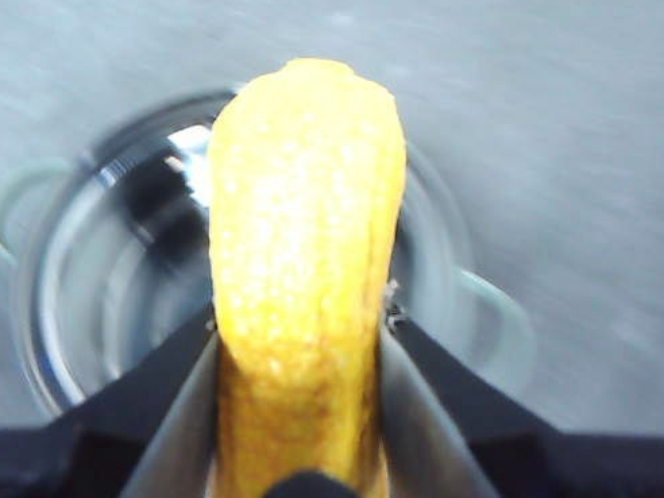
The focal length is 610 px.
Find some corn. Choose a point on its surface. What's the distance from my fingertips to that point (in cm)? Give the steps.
Where the fingertips would meet: at (299, 315), depth ≈ 13.4 cm
Corn: at (308, 146), depth ≈ 10.7 cm
Forward = object depth - fingertip depth = 10.7 - 13.4 = -2.7 cm
Right of the fingertips ≈ 0.2 cm
Down from the fingertips ≈ -3.5 cm
Total distance = sqrt(forward^2 + right^2 + down^2) = sqrt((-2.7)^2 + 0.2^2 + (-3.5)^2) = 4.4 cm
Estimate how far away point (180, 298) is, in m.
0.412
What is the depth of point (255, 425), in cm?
10.6
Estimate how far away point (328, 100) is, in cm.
11.5
